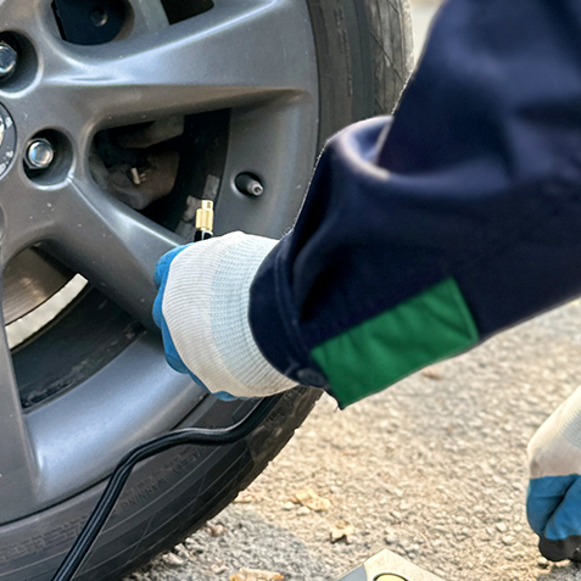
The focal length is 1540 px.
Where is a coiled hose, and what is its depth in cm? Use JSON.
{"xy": [70, 573], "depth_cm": 109.8}
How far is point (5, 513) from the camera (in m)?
1.095
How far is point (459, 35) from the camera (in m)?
0.728
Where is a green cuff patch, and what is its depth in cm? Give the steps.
Location: (397, 344)
Endpoints: (328, 376), (468, 307)
Size in pixels = √((468 − 328)² + (376 − 307)²) = 156 px
Physical size ≈ 8.1 cm
Distance = focal length × physical size / size in pixels = 1540 × 8.1 / 156 = 80.0 cm
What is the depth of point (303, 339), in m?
0.814
